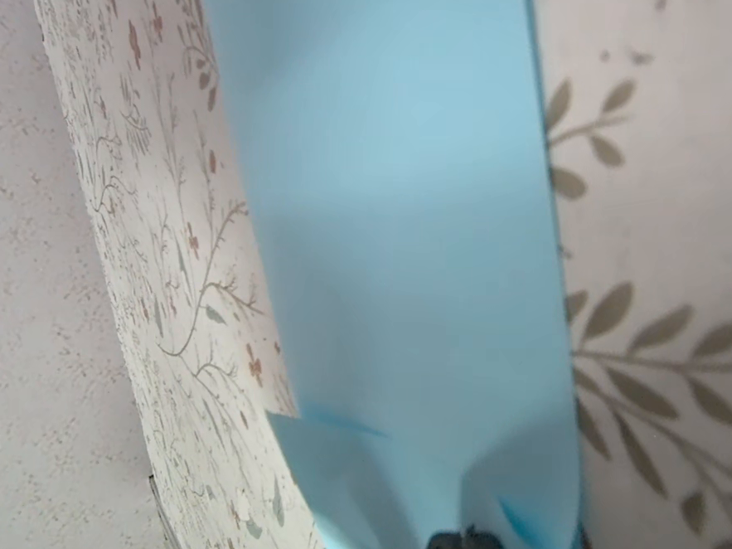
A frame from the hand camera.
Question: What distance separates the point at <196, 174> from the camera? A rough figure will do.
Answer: 207 millimetres from the camera.

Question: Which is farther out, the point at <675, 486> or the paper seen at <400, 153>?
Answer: The paper seen at <400, 153>, by depth.

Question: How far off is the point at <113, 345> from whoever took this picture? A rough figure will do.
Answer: Around 702 millimetres.

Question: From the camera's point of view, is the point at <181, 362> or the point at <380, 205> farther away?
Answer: The point at <181, 362> is the farther one.

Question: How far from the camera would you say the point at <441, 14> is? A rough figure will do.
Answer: Its depth is about 72 millimetres.

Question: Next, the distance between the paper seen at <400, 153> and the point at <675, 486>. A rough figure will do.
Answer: Straight line: 59 millimetres.

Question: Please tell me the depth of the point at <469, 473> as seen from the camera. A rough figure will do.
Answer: Somewhere near 95 millimetres.

